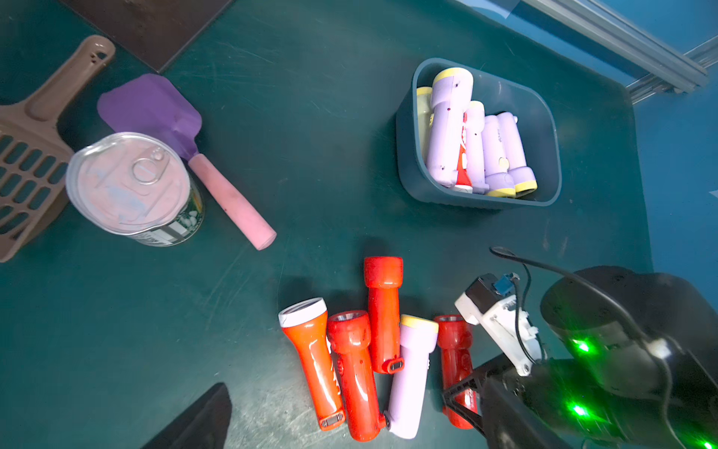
Q: As the wrist camera sees it, which direction, left or right, brings the gripper toward contact with the flashlight at (303, 318)?
A: left
Q: Relative to the gripper in the camera image, which side does the flashlight at (303, 318) occupy, right or left?
A: left
Q: If you pan a magnifier upward starting at the photo's bottom edge, which of the pink handle at (235, 204) or the flashlight at (303, 318) does it pass over first?
A: the flashlight
